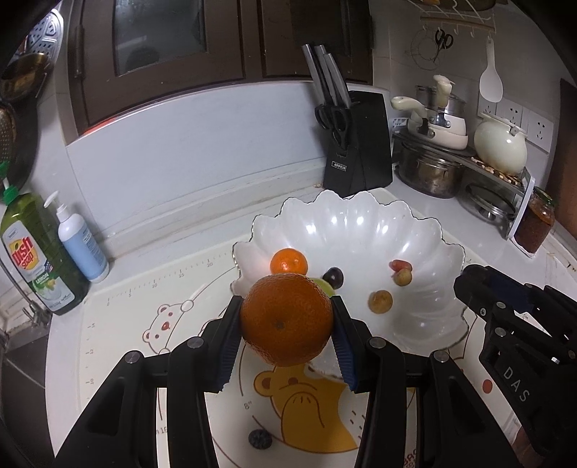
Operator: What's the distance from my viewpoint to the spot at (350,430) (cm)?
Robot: approximately 14.9 centimetres
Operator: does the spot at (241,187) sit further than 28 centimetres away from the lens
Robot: yep
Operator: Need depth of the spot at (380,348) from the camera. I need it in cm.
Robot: approximately 6.8 centimetres
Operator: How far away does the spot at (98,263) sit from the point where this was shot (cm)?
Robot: approximately 29.8 centimetres
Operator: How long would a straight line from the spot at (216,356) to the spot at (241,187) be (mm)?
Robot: approximately 414 millimetres
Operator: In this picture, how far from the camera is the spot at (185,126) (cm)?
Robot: approximately 32.3 centimetres
